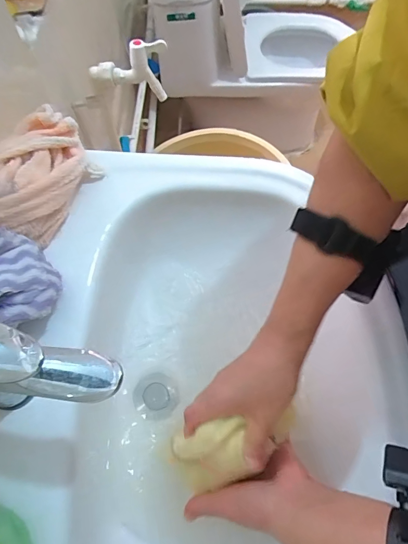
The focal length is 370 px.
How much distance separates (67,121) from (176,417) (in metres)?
0.37

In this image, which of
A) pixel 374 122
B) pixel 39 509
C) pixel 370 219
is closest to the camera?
pixel 374 122

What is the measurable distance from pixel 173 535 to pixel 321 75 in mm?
1288

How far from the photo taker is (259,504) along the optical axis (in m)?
0.31

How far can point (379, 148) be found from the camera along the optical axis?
24.8cm

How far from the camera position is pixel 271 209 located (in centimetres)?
49.2

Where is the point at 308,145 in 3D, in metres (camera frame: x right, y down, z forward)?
(0.419, -0.509, 1.529)

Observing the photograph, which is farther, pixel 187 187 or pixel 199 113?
pixel 199 113

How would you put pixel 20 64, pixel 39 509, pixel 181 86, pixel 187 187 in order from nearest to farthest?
pixel 39 509 → pixel 187 187 → pixel 20 64 → pixel 181 86

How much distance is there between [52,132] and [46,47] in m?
0.32

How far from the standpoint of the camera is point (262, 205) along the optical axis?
1.612 feet

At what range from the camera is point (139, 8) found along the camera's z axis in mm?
1321

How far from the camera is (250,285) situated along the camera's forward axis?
0.52m

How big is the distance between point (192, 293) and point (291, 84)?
0.96m

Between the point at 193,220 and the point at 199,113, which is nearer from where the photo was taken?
the point at 193,220

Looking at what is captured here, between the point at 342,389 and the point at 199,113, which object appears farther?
the point at 199,113

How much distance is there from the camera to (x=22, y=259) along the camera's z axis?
347 millimetres

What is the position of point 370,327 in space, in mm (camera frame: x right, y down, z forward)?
(182, 61, 416)

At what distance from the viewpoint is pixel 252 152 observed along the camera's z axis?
2.773 feet

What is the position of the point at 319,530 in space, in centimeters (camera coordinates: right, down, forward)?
(8.4, 19.0, 27.4)

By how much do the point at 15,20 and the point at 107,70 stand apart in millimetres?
142

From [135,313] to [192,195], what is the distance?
0.579 feet

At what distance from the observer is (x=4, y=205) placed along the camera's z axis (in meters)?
0.35
